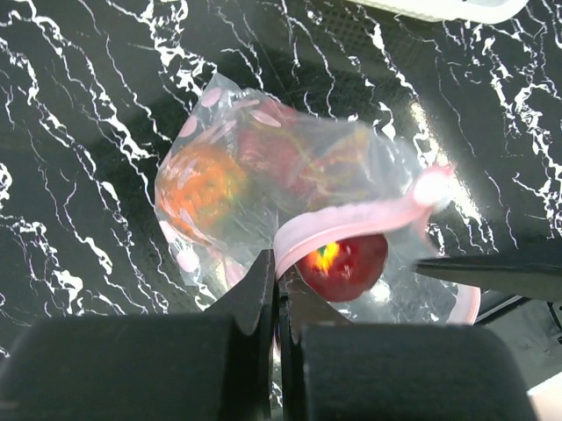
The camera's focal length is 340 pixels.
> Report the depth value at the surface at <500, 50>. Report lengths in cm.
Around 41.3 centimetres.
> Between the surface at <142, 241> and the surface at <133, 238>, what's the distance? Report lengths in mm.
Looks like 12 millimetres.
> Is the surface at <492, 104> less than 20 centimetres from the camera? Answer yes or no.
no
